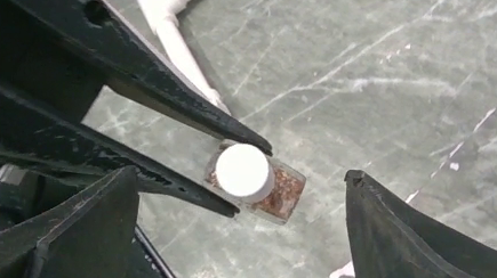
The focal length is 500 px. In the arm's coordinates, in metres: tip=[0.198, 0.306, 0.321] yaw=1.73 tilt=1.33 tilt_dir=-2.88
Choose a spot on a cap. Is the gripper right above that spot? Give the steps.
Cap: at (241, 170)
Spot straight below the gripper: (237, 177)
Offset right in the picture ≈ 0.004 m
Offset up in the picture ≈ 0.000 m
Picture right, in the arm's axes = (cos(yaw), sin(yaw)) = (cos(1.73), sin(1.73)) = (-0.159, 0.987)
Picture up, in the arm's axes = (-sin(yaw), cos(yaw)) = (-0.987, -0.159)
Move = offset right · picture right + offset up · picture up = 0.004 · (-0.159, 0.987) + 0.000 · (-0.987, -0.159) = (-0.001, 0.004) m
Target = tip + move = (0.198, 0.306) + (-0.001, 0.004) = (0.197, 0.310) m
Length of the move = √((-0.001)² + 0.004²) = 0.004 m
Lined up (within 0.02 m)? 0.004 < 0.02, so yes
